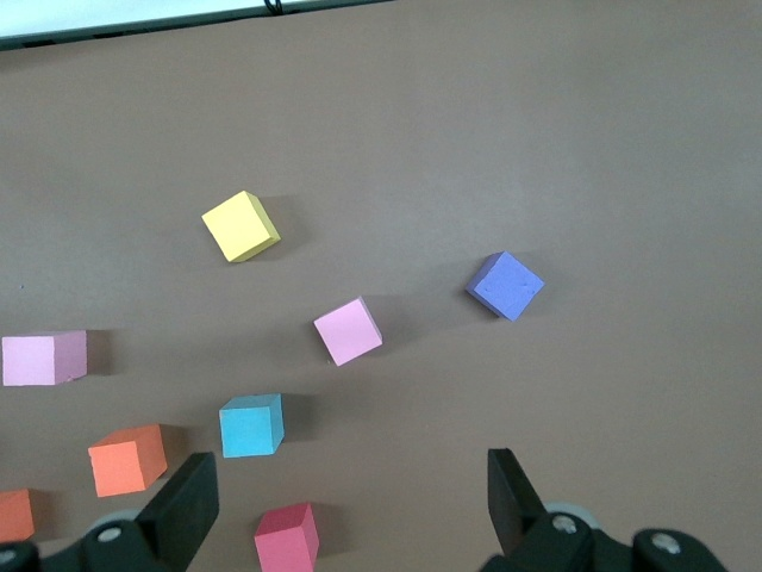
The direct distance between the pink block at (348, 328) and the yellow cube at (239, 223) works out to 17 centimetres.
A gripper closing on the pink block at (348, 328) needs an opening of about 6 centimetres.
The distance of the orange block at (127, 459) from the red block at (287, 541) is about 21 centimetres.
